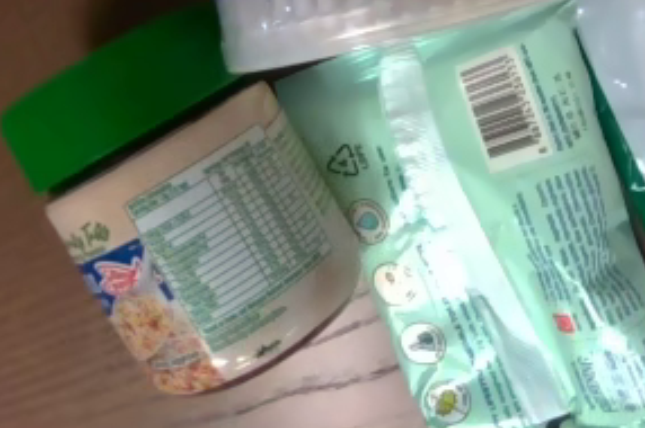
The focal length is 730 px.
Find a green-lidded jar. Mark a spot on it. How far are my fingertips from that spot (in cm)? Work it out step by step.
Where the fingertips would meet: pixel (273, 376), depth ≈ 9.5 cm
Green-lidded jar: pixel (195, 212), depth ≈ 16.5 cm
Forward = object depth - fingertip depth = 16.5 - 9.5 = 7.0 cm
Right of the fingertips ≈ -1.8 cm
Down from the fingertips ≈ -1.1 cm
Straight-line distance = sqrt(forward^2 + right^2 + down^2) = sqrt(7.0^2 + (-1.8)^2 + (-1.1)^2) = 7.3 cm
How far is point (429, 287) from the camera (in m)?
0.20
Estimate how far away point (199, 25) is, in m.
0.17
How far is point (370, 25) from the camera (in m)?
0.13
